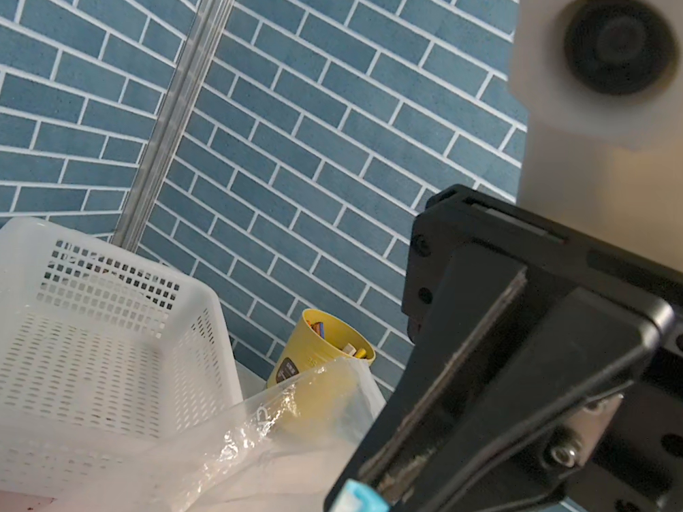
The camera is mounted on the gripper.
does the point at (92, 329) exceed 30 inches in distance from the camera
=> no
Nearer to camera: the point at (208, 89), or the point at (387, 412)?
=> point at (387, 412)
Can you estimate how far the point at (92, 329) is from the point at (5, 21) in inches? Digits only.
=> 13.2
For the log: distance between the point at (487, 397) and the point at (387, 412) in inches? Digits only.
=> 0.9
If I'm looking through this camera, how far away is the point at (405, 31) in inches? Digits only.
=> 26.8
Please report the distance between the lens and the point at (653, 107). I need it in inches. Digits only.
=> 3.1
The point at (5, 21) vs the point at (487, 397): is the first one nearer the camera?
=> no
